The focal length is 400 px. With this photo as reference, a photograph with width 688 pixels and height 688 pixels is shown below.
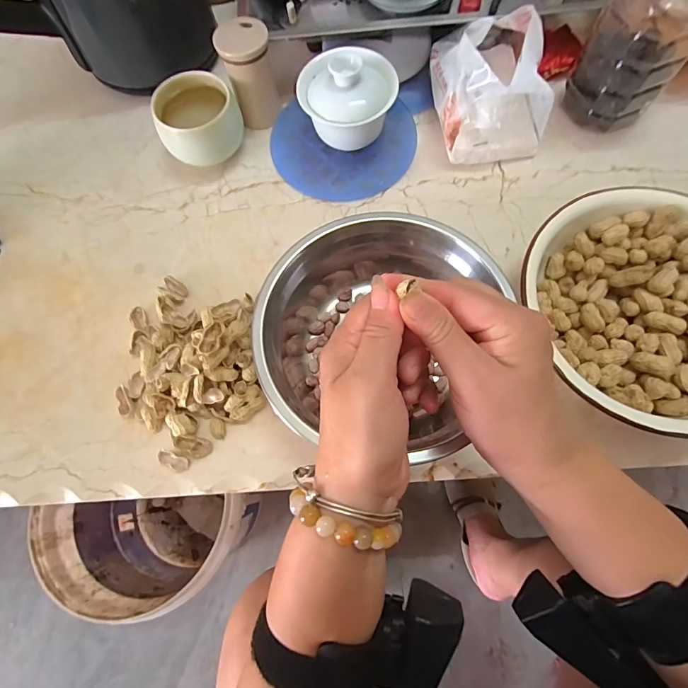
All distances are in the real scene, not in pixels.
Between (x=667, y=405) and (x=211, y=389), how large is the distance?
340mm

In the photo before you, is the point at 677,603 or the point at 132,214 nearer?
the point at 677,603

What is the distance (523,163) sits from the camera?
410 millimetres

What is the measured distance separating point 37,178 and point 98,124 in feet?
0.301

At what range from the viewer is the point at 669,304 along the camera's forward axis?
0.306 m

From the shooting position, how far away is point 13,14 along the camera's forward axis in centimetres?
39.0

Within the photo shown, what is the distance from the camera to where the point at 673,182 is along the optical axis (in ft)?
1.296

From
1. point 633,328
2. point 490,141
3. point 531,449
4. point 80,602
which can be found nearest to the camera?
point 531,449

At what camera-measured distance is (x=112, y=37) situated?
414 millimetres

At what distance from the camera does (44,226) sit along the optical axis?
408 millimetres

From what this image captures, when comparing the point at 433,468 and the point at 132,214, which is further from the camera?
the point at 132,214

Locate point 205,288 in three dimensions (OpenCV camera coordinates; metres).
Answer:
(-0.132, -0.053, 0.377)

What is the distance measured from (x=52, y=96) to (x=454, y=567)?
0.900 metres

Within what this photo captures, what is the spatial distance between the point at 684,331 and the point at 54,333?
0.531 meters

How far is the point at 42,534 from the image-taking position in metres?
0.517

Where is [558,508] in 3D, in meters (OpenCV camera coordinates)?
(0.112, 0.086, 0.206)

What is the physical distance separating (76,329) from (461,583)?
0.704 meters

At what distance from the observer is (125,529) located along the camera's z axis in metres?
0.674

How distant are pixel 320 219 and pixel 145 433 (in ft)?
0.837

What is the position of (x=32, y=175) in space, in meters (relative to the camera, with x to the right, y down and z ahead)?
(-0.343, -0.185, 0.436)

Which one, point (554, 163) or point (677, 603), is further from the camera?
point (554, 163)

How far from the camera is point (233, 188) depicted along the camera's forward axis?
41.8 centimetres

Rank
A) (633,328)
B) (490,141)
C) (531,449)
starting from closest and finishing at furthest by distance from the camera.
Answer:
(531,449) → (633,328) → (490,141)
